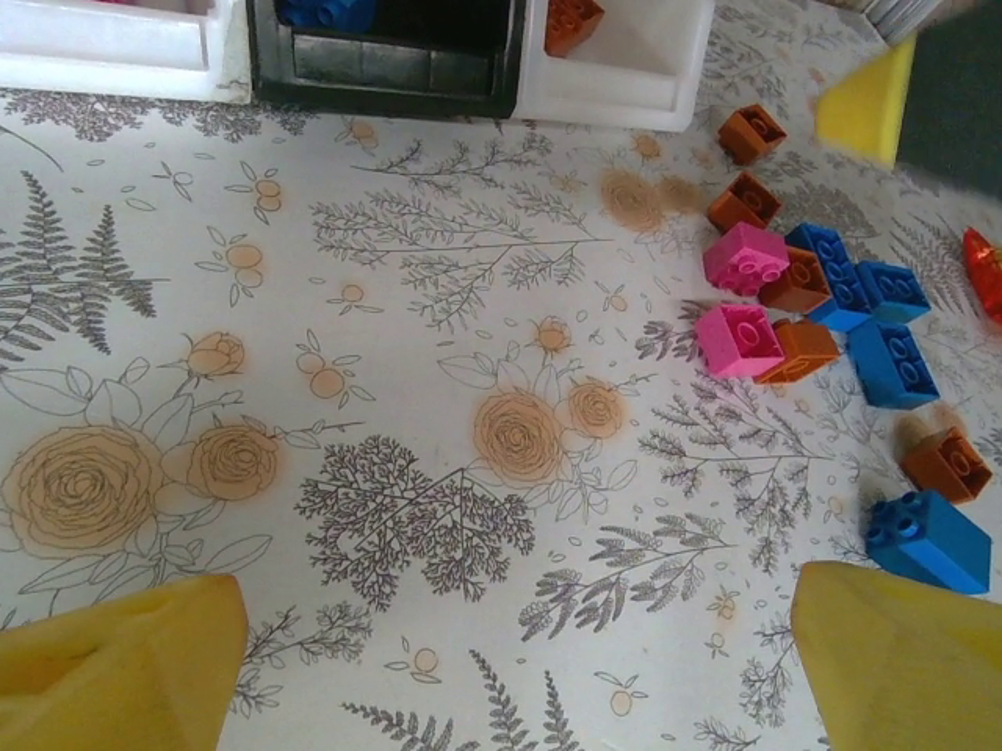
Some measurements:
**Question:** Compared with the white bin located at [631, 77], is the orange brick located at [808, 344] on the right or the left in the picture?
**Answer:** Right.

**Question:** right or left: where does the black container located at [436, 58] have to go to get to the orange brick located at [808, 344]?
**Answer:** Right.

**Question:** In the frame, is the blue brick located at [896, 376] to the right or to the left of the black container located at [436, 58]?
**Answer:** Right.

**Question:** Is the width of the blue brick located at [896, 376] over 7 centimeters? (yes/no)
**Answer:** No.

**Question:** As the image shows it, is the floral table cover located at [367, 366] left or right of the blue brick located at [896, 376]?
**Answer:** Left.

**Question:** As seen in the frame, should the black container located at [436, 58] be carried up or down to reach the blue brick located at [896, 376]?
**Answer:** Down.

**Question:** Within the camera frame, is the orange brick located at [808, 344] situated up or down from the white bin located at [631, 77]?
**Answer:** Down.

